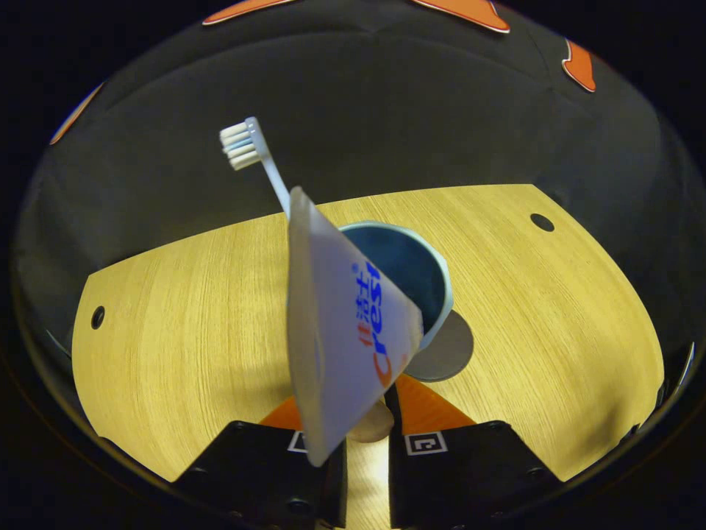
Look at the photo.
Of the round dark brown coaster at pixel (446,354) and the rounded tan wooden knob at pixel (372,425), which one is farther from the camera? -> The round dark brown coaster lies farther out.
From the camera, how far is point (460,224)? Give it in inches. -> The camera is 14.1 in from point (460,224).
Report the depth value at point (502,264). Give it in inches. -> 11.9 in, roughly.
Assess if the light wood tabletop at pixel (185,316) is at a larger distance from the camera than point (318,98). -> Yep.
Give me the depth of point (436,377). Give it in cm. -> I'd say 20.3 cm.
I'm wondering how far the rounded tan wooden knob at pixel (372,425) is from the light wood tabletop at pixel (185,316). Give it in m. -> I'd say 0.313 m.
